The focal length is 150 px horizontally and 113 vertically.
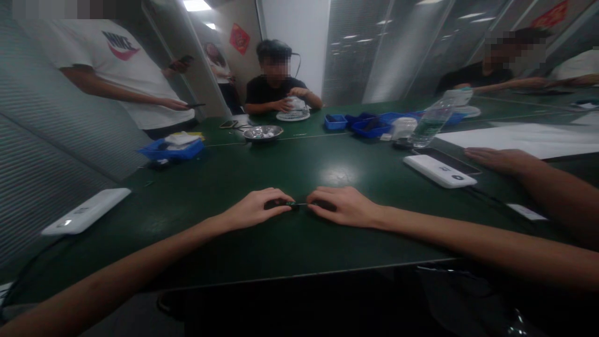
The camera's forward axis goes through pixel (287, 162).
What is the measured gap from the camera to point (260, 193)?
30.3cm

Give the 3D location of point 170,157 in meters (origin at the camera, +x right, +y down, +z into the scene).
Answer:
(-0.480, -0.027, 0.596)

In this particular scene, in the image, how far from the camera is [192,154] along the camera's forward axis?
23.80 inches

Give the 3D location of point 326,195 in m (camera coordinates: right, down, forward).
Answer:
(0.076, 0.086, 0.283)

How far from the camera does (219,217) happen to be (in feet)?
0.88

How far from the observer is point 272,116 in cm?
97.8

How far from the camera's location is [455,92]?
0.43 meters

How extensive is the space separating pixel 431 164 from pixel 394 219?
300mm

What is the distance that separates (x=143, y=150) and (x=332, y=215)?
2.599ft

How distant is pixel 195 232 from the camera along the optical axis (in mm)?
248

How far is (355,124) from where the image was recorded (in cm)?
69.2

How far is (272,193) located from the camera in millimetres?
314

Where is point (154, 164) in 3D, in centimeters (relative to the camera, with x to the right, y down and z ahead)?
(-53.5, 0.9, 58.0)

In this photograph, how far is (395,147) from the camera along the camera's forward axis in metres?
0.56

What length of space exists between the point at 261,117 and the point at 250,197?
34.53 inches

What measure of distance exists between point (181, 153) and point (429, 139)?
959 millimetres
